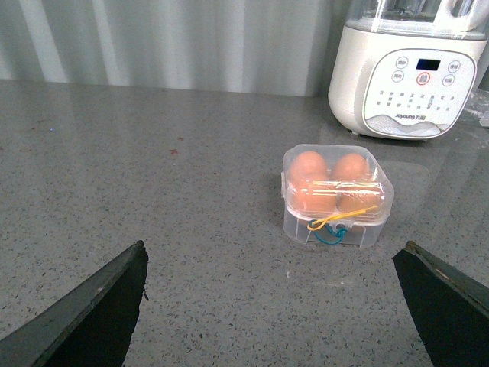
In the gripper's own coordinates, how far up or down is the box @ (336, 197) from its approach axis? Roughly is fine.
8 centimetres down
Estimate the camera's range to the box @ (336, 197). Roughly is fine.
28 centimetres
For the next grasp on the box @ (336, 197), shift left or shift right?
right
